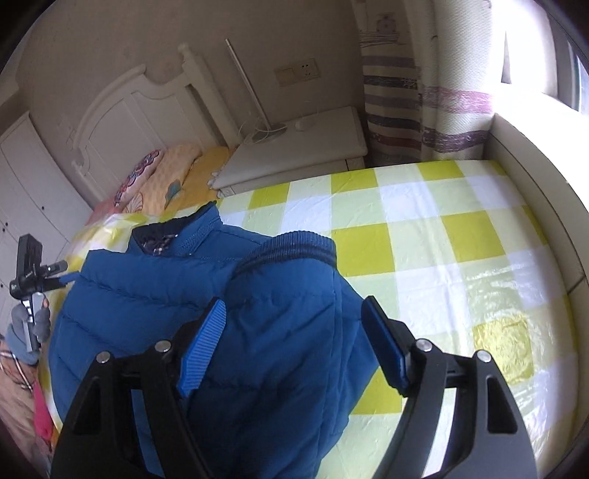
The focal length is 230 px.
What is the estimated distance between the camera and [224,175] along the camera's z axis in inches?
29.55

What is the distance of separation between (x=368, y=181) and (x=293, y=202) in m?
0.091

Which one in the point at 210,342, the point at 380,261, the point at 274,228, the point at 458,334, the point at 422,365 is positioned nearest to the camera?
the point at 422,365

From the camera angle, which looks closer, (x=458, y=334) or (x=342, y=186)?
(x=458, y=334)

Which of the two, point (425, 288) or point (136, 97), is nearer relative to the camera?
point (425, 288)

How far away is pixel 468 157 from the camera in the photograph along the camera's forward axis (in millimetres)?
213

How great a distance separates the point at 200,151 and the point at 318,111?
60.7cm

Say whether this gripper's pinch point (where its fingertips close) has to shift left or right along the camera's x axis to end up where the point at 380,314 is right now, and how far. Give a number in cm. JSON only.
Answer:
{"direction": "right", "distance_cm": 3.8}

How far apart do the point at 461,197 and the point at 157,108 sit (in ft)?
4.085

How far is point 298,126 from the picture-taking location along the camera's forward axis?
784 millimetres

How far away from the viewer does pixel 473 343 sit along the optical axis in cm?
11.2

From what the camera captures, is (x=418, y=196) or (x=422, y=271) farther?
(x=418, y=196)

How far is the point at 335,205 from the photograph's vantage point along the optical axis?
238 mm

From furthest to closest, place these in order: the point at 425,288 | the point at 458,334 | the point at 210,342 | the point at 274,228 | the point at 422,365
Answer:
the point at 274,228
the point at 425,288
the point at 458,334
the point at 210,342
the point at 422,365

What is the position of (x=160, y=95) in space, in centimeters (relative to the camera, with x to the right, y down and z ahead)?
(-64.4, -71.6, 77.5)

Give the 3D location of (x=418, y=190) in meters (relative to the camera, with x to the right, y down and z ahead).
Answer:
(0.132, -0.057, 0.211)

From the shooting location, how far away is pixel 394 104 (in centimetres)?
47.8

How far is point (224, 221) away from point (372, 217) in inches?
7.36

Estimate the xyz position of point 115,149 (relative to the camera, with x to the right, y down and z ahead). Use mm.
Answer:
(-1143, -608, 1018)

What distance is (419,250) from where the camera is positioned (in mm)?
174

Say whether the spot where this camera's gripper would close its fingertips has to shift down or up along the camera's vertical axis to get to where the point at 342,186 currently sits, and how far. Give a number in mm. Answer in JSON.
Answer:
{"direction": "up", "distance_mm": 103}

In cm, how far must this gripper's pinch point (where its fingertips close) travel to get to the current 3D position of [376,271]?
8.4

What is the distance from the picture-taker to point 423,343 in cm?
7.1

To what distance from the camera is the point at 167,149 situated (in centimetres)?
99.5

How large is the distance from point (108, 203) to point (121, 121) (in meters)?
0.569

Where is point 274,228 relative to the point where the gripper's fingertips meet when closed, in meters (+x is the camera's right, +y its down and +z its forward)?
(-0.023, -0.054, 0.120)

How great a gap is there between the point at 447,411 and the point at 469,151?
0.282m
